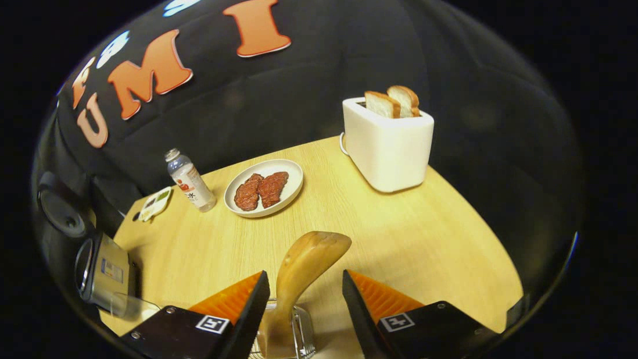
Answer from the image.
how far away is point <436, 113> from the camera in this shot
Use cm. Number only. 57.6
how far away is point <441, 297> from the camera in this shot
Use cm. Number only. 16.4
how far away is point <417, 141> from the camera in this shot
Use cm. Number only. 27.0
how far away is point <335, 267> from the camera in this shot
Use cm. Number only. 24.9
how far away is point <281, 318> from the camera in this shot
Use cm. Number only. 10.9
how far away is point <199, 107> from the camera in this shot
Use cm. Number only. 48.3
